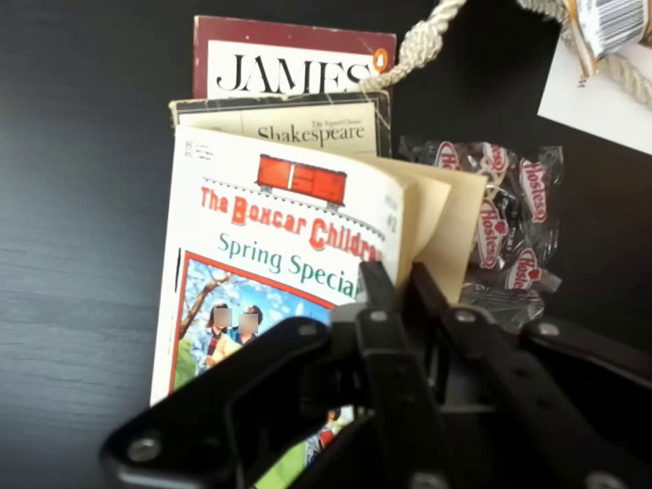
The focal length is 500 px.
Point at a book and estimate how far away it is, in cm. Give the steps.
Location: (258, 56)
Edges: (194, 56), (394, 61)
Span in pixels = sqrt((394 - 194)^2 + (61 - 56)^2) = 200 px
Actual span: about 10.6 cm
Depth = focal length * actual span / span in pixels = 500 * 10.6 / 200 = 26.5 cm
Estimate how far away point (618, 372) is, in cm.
10.4
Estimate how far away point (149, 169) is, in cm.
26.4
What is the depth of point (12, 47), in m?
0.246
